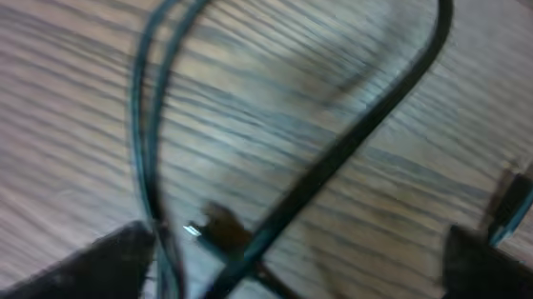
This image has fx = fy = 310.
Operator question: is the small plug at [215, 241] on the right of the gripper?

nope

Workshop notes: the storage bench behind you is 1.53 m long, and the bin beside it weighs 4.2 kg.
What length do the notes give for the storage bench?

The notes give the storage bench's length as 1.53 m.

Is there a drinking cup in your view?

No, there isn't.

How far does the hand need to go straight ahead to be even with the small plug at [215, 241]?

3.9 cm

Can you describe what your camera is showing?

A blurry close-up shows dark cables and small connector-like ends lying on a wood-grained surface, with dark gripper tips at the lower edges.

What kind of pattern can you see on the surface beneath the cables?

It has a streaky, wood-grain pattern of light and dark lines.

